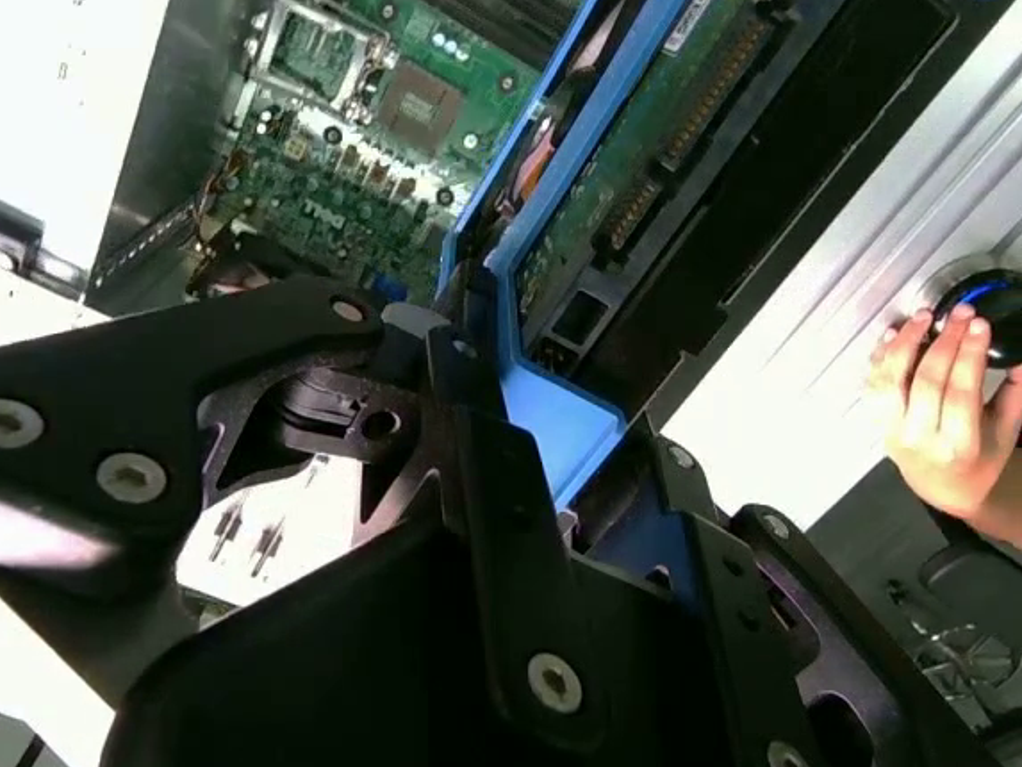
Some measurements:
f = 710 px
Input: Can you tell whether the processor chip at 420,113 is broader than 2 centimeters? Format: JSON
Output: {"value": true}
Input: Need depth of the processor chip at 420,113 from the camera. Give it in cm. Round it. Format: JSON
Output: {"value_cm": 41}
